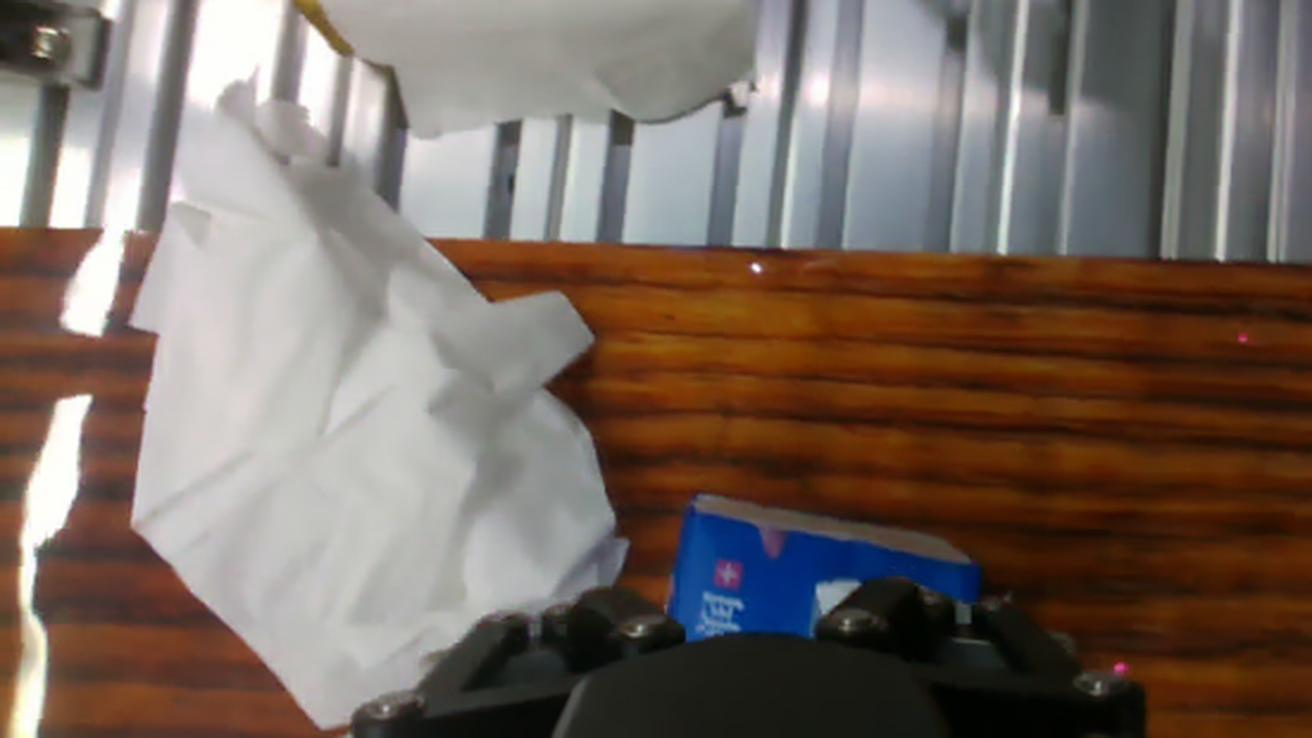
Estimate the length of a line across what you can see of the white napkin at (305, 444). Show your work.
Actual size ≈ 13.5 cm
Endpoints: (174, 568), (471, 288)
Size in pixels = √((471 − 174)² + (568 − 288)²) = 408 px
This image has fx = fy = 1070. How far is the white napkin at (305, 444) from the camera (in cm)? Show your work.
Depth = focal length × actual size / size in pixels = 1070 × 13.5 / 408 = 35.4 cm
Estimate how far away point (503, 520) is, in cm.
34.3
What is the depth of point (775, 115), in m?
0.39
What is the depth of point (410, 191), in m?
0.38
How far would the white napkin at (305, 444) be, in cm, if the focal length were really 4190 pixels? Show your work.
Depth = focal length × actual size / size in pixels = 4190 × 13.5 / 408 = 138.6 cm
